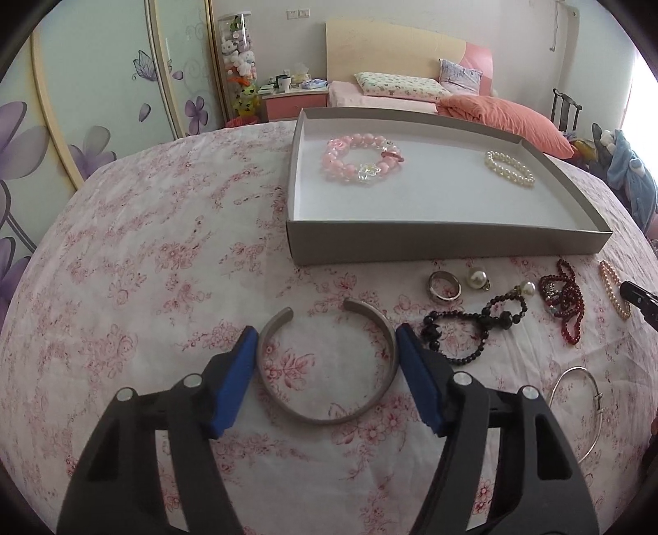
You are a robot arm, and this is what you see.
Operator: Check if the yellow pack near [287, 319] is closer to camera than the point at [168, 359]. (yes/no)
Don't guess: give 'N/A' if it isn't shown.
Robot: N/A
Operator: Depth check: which is nearer the camera, the point at [288, 277] or the point at [270, 166]? Reply in plain English.
Robot: The point at [288, 277] is nearer.
Operator: which is deeper the point at [352, 302] or the point at [270, 161]
Reply in plain English.
Robot: It's the point at [270, 161].
Operator: Let me know the depth of the grey box lid near [448, 240]. Round it. Reply in plain English. Don't guess: give 'N/A' if it isn't shown.
Robot: It's 0.14 m away.
